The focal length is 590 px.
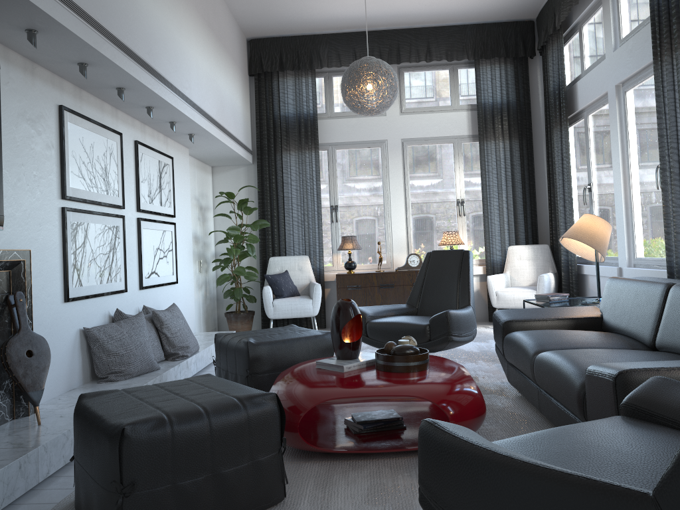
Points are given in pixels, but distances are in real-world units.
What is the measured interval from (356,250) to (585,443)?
17.5ft

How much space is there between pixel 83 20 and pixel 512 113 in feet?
15.9

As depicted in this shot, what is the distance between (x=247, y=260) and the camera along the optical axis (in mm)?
6702

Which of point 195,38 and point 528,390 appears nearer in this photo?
point 528,390

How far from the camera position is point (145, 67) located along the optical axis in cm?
363

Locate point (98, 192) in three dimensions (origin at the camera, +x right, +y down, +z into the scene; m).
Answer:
(-1.49, -0.24, 3.64)

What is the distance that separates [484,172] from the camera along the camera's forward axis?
6.45 meters

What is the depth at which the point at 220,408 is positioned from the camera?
1.87 meters

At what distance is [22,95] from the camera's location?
9.56 ft

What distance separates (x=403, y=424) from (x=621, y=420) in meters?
1.33

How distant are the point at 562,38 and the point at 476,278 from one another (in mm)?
2626

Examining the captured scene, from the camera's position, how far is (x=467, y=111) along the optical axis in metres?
6.62

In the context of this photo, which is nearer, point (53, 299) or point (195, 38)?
point (53, 299)

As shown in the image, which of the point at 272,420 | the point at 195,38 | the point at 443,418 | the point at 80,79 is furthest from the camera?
the point at 195,38

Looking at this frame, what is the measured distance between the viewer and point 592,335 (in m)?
2.97

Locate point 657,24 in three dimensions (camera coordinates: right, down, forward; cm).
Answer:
(205, -134, 381)

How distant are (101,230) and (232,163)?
3.01 metres

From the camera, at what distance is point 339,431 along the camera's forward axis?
271 cm

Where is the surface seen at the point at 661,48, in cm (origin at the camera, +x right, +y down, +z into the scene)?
(208, -118, 380)

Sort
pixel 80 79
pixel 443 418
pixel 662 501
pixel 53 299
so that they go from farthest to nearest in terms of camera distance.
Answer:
pixel 80 79
pixel 53 299
pixel 443 418
pixel 662 501

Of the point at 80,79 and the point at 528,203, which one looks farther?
the point at 528,203

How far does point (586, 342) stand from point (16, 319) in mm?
2643

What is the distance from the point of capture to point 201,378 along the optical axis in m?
2.30
